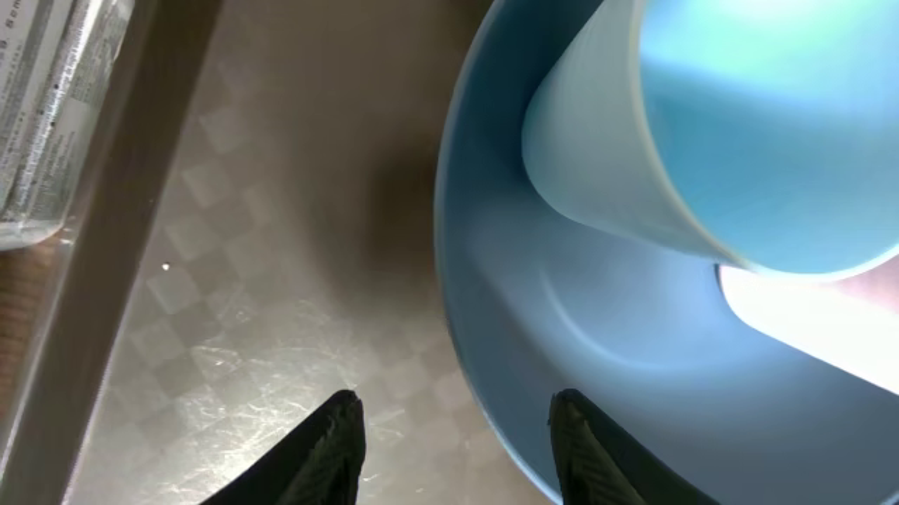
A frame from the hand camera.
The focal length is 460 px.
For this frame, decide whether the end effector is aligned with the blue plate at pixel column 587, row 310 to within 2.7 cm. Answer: no
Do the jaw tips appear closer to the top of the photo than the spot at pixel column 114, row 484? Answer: yes
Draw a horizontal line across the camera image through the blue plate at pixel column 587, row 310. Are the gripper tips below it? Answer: yes
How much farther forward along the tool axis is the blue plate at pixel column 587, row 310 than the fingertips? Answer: about 6.9 cm
